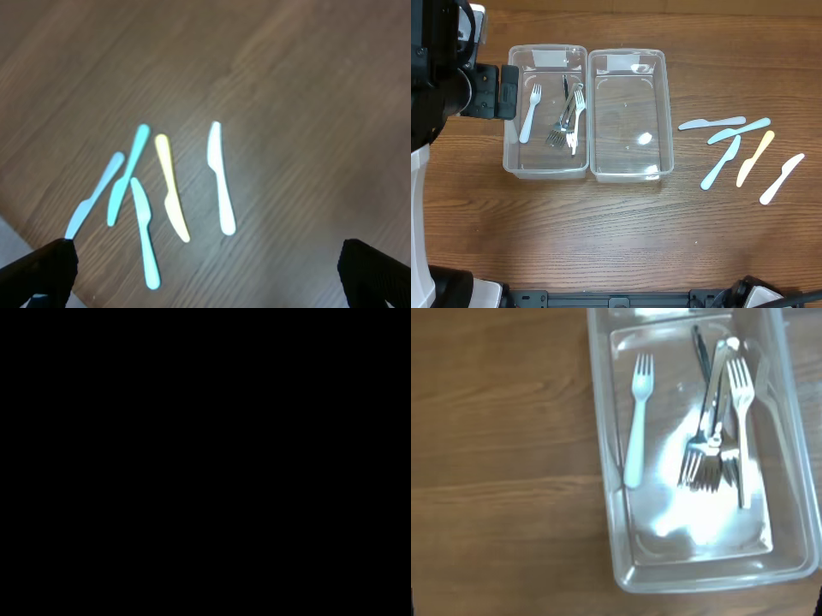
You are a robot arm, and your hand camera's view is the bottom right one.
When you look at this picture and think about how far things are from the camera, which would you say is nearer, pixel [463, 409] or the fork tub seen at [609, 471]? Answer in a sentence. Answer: In this photo, of pixel [463, 409] and the fork tub seen at [609, 471], the one closer to the camera is the fork tub seen at [609, 471].
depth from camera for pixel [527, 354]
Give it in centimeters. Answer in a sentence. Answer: The distance between the lens and pixel [527, 354] is 52.5 cm.
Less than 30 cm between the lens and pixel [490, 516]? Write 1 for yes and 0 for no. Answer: 0
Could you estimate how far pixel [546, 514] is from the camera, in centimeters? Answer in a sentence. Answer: Pixel [546, 514] appears at a camera distance of 49.3 cm.
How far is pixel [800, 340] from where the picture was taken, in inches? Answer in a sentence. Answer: From where the picture was taken, pixel [800, 340] is about 19.5 in away.
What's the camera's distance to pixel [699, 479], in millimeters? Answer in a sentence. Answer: Measured from the camera, pixel [699, 479] is 482 mm away.
